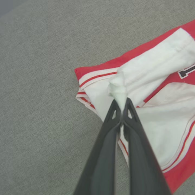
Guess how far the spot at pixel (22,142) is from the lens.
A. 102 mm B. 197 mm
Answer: B.
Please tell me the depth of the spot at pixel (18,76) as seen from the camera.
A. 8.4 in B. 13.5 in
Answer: A.
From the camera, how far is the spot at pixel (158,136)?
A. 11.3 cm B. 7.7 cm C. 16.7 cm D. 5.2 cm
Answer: C.
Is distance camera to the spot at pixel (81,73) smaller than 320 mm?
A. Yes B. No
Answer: A.
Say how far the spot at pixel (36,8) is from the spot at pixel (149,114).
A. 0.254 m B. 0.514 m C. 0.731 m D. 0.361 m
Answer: A.
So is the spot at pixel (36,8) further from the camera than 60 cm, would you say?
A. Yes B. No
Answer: B.
